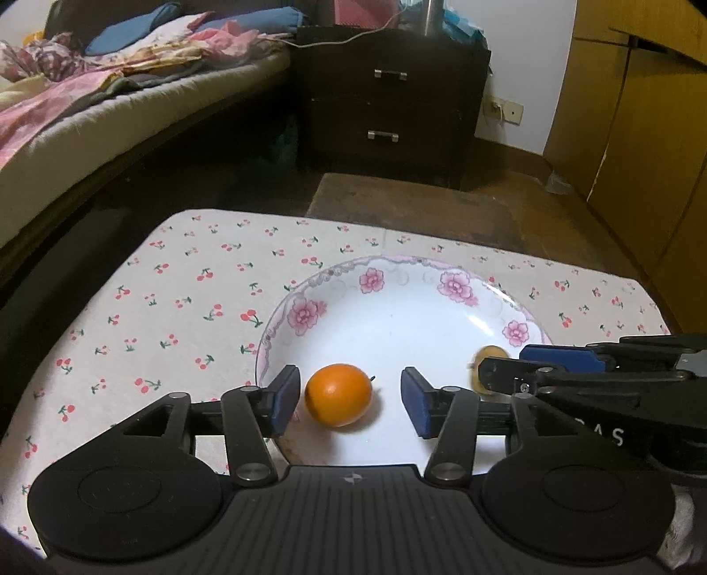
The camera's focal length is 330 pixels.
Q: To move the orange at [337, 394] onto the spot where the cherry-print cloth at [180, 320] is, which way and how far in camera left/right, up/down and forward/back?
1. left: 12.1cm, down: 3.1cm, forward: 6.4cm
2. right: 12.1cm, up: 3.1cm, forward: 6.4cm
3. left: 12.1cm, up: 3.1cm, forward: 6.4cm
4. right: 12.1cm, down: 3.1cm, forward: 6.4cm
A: 3. left: 12.1cm, up: 3.1cm, forward: 6.4cm
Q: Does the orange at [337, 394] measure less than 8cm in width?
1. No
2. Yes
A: 2. Yes
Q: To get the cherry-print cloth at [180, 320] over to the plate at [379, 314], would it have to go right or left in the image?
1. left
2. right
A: 2. right
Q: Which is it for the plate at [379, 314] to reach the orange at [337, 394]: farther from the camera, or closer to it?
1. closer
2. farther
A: 1. closer
